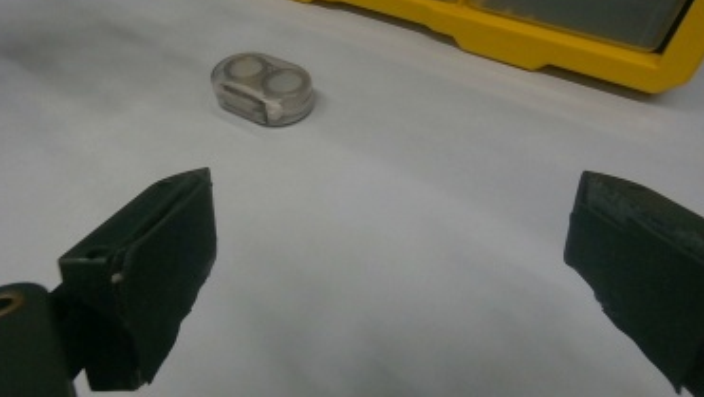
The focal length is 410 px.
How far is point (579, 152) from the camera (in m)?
0.212
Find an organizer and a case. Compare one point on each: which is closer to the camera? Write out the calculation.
Organizer: at (518, 38), depth ≈ 25.8 cm
Case: at (262, 86), depth ≈ 23.4 cm
Comparison: 23.4 < 25.8
Closer: case
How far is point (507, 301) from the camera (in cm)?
15.7
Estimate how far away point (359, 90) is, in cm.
25.8
